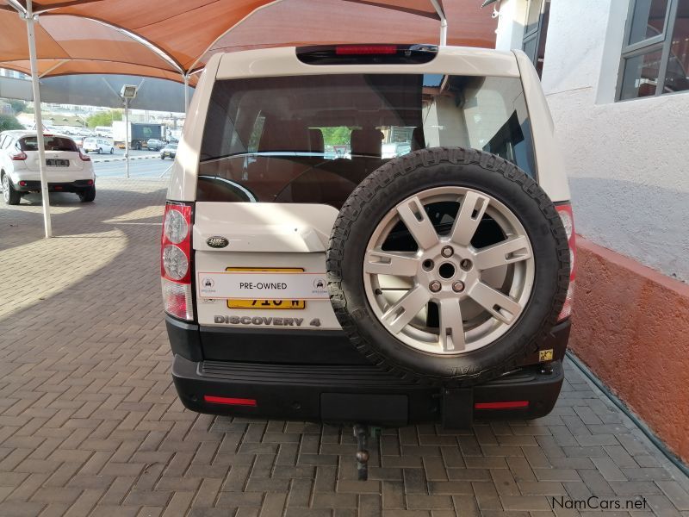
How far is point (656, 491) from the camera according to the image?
2664mm

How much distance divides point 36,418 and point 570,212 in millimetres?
3343

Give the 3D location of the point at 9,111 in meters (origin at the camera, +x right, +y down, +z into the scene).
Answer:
(-33.19, -14.53, 51.91)

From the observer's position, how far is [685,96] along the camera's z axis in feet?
10.3

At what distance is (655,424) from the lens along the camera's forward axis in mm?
3121

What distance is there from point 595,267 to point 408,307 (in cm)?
242

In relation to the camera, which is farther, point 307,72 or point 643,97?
point 643,97

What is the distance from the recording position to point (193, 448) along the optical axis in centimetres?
301

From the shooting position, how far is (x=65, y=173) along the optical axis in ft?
41.4

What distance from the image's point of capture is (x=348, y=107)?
2.44m

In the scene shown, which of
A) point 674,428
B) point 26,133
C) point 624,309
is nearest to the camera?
point 674,428

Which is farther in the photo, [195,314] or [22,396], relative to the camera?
[22,396]

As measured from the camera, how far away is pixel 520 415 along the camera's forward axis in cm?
237

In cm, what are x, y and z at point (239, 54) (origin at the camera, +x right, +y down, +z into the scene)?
(-48, -94, 242)

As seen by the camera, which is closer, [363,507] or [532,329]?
[532,329]

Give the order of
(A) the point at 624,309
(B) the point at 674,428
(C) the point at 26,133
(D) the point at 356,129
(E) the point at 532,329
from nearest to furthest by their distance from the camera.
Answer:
1. (E) the point at 532,329
2. (D) the point at 356,129
3. (B) the point at 674,428
4. (A) the point at 624,309
5. (C) the point at 26,133

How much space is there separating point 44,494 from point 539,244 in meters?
2.62

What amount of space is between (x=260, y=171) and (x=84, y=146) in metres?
45.2

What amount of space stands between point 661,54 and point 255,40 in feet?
35.4

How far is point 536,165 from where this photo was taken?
2.32 meters

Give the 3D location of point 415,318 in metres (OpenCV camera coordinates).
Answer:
(0.30, 0.25, 2.21)

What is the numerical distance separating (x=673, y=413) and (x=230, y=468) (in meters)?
2.49

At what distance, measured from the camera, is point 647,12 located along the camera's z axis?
4.04m
